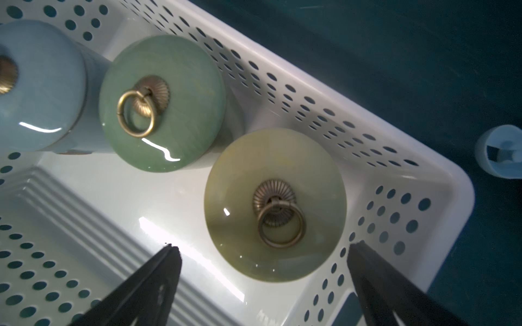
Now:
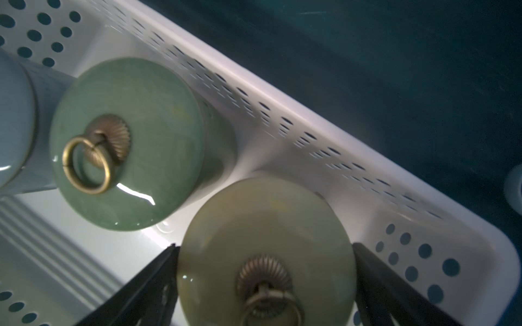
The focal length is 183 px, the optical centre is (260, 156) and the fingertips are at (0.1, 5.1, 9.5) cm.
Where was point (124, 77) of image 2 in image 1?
[163, 49]
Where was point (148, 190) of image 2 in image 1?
[182, 136]
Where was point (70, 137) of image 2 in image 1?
[123, 91]
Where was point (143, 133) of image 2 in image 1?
[179, 90]
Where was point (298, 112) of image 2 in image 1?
[301, 78]
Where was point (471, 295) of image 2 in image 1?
[437, 219]
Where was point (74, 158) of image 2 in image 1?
[125, 109]
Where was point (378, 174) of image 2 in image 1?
[365, 128]
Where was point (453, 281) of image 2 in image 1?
[426, 213]
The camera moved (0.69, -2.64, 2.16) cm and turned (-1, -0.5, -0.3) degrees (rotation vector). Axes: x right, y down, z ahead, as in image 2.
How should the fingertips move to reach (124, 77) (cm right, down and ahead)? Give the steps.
Match in image 1: (163, 49)
Lens distortion: small
With the camera's turn undone = (163, 49) rotated by (1, 0.5, 0.3) degrees = (165, 45)
Parallax in x = 165 - 124 = 41 px
Pixels from centre = 165 - 260 = -95 px
Depth = (focal length * move right - pixels from centre * move ahead) / parallax = (183 * 0.69 - (-95) * 2.16) / 41 = (126.27 - (-205.2)) / 41 = 331.47 / 41 = 8.1 cm
Right of the camera ~ -6.0 cm
Down from the camera ~ -3.2 cm
Offset = (right, down, depth) - fingertips = (-6.0, -3.2, 8.1) - (0.1, 5.1, 9.5) = (-6.1, -8.3, -1.4) cm
Would closing now pinch that exact spot? no
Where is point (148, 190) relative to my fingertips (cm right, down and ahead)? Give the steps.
Match in image 1: (182, 136)
Lens distortion: small
With the camera's turn undone = (182, 136) rotated by (1, 0.5, 0.3) degrees = (184, 132)
Parallax in y = 132 - 190 = -58 px
Pixels from centre = 132 - 156 = -24 px
Depth = (focal length * move down - pixels from centre * move ahead) / parallax = (183 * (-2.64) - (-24) * 2.16) / (-58) = (-483.12 - (-51.84)) / (-58) = -431.28 / (-58) = 7.4 cm
Right of the camera = (x - centre x) * depth / focal length = (148 - 260) * 7.4 / 183 = -4.5 cm
Down from the camera = (y - centre y) * depth / focal length = (190 - 156) * 7.4 / 183 = 1.4 cm
Offset = (right, down, depth) - fingertips = (-4.5, 1.4, 7.4) - (0.1, 5.1, 9.5) = (-4.6, -3.7, -2.1) cm
Would closing now pinch that exact spot? no
